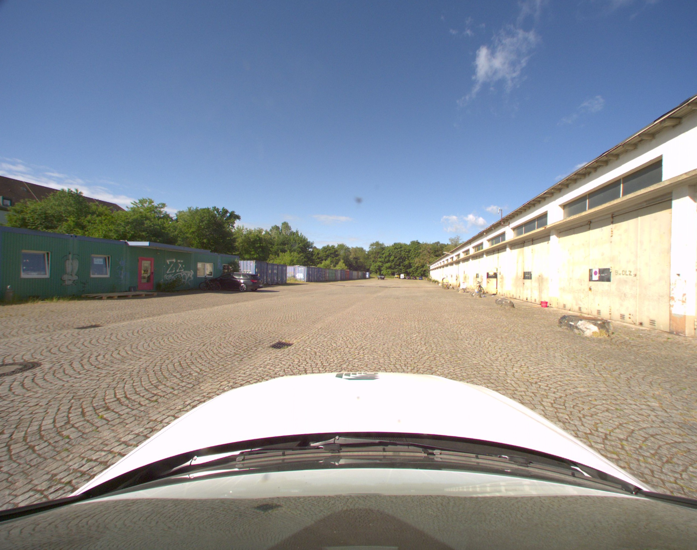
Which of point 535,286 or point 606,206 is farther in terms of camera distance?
point 535,286

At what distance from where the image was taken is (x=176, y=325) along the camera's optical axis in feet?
24.7

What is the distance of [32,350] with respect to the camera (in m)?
4.96

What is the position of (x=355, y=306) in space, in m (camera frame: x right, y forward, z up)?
(0.12, 13.32, -1.67)

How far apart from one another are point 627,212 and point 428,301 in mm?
9006

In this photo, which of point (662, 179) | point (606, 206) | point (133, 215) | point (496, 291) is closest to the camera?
point (662, 179)

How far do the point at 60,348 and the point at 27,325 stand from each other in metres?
3.92

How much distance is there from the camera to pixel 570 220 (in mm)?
10909

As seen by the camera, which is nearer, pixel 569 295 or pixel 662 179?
pixel 662 179

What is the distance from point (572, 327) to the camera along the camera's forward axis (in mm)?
7039

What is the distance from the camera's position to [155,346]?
5465mm

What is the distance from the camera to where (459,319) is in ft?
29.7

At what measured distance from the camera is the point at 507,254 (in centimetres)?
1848

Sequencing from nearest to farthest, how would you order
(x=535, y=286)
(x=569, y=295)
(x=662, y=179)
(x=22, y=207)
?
(x=662, y=179)
(x=569, y=295)
(x=535, y=286)
(x=22, y=207)

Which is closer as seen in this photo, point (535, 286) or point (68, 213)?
point (535, 286)

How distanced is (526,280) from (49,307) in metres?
23.0

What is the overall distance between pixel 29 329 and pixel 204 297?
8347 mm

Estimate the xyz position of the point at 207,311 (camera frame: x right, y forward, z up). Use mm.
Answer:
(-5856, 10459, -1523)

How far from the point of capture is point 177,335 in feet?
20.8

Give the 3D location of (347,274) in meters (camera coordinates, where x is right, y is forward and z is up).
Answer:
(-1.59, 71.53, -0.30)

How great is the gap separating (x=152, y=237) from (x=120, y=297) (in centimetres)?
2736

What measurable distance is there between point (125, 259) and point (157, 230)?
24.5m

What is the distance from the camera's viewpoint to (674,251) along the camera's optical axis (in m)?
6.72
